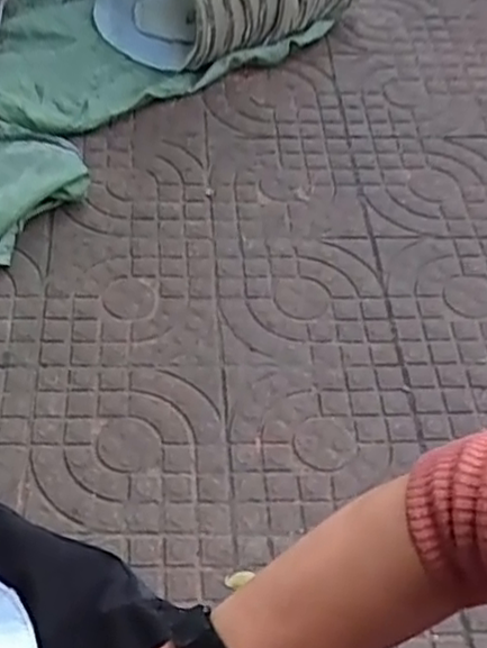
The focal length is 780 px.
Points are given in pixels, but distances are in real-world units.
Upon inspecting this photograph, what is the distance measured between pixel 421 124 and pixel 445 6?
0.257m

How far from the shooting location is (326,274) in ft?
3.802

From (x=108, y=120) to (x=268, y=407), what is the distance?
0.558 metres

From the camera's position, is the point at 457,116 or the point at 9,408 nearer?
the point at 9,408

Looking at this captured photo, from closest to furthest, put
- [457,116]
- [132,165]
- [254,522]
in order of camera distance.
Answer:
[254,522] → [132,165] → [457,116]

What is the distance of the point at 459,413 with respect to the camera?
40.33 inches

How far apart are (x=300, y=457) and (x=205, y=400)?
5.65 inches

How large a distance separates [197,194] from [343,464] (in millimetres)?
494

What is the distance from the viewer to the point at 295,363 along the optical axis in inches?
41.75

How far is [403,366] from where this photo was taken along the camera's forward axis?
1070mm

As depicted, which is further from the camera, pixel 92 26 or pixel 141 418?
pixel 92 26

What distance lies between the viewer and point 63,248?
111.6 centimetres

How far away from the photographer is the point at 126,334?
104.6cm

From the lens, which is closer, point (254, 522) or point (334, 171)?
point (254, 522)

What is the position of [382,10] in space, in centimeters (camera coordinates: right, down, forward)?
(23.7, -53.6, 143.5)

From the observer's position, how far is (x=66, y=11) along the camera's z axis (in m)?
1.323

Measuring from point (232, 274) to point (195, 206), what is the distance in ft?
0.450

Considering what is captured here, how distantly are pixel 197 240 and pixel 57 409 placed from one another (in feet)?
1.146

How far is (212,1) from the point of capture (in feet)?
4.109

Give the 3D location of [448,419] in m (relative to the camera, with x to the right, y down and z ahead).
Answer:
(0.262, 0.125, 1.016)

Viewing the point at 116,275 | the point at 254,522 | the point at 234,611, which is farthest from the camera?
the point at 116,275

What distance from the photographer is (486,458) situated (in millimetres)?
367

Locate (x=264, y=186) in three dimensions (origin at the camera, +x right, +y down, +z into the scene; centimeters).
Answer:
(3.1, -21.2, 125.2)
